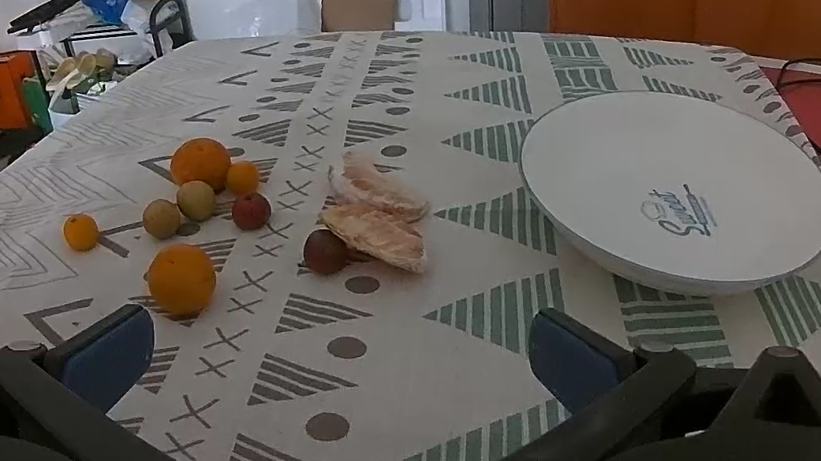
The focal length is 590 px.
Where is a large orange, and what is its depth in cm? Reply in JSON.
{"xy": [181, 280], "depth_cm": 30.4}
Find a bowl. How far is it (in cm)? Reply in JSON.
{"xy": [677, 194], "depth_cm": 34.2}
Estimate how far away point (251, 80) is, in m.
0.588
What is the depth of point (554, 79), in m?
0.504
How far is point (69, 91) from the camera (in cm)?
188.7
